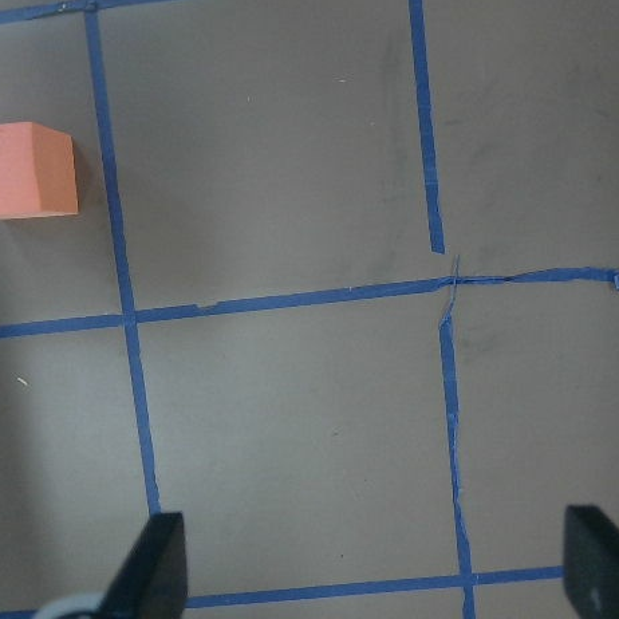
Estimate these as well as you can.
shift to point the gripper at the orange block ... Left 8.8 inches, up 4.6 inches
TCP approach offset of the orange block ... 10.7 inches
